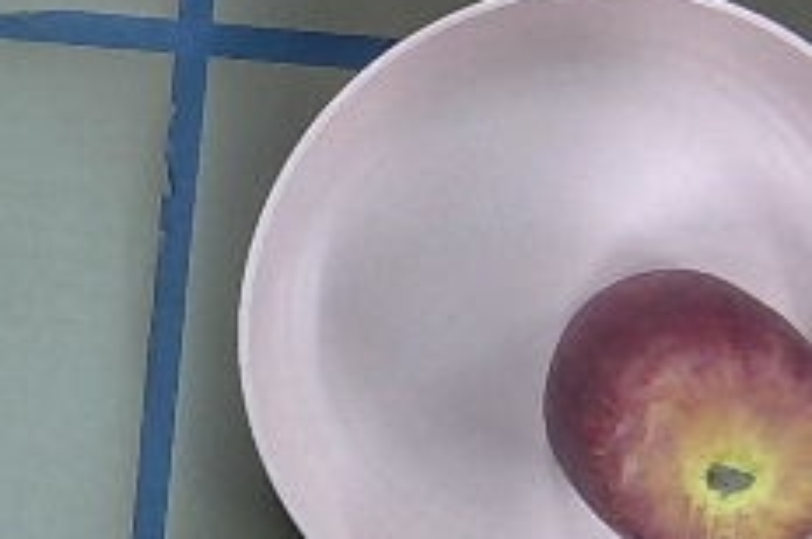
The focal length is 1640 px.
The apple at (694, 414) has a width of 8.2 cm.
